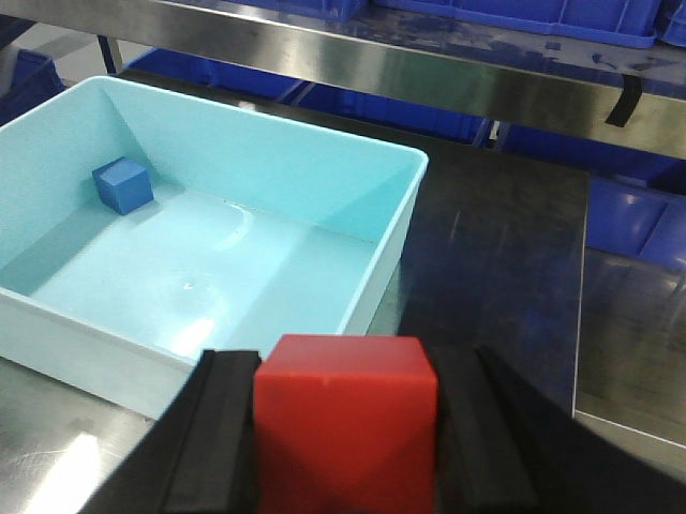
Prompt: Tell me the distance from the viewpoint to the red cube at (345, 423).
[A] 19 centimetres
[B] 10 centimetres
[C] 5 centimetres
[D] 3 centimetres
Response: B

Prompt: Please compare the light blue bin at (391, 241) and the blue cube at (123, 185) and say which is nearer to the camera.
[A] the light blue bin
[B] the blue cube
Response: A

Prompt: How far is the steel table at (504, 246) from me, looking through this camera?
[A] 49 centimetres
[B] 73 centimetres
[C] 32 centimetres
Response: A

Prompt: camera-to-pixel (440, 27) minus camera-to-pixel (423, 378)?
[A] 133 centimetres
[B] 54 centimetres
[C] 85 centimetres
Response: B

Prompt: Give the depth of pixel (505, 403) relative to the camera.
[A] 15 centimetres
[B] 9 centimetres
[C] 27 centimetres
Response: B

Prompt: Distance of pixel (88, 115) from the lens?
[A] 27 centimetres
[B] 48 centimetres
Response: B

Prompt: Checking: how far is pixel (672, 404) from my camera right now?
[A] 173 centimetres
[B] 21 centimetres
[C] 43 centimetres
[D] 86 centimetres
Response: D

